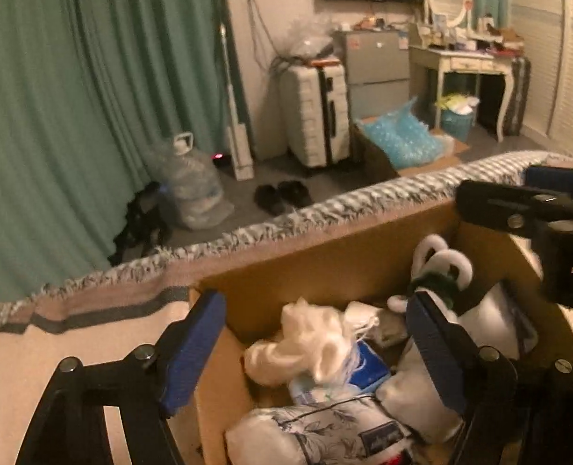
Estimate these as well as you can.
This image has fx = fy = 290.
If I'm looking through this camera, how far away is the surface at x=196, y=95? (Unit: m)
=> Maybe 1.61 meters.
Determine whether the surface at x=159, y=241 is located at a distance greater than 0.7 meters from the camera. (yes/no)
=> yes
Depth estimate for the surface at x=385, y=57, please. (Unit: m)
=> The surface at x=385, y=57 sits about 1.26 meters away.
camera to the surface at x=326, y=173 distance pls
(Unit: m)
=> 1.62 meters from the camera.
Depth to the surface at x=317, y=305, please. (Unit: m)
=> That's 0.23 meters.
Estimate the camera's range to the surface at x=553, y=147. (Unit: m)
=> About 1.43 meters.
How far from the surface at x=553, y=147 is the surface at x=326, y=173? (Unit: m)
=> Looks like 1.86 meters.
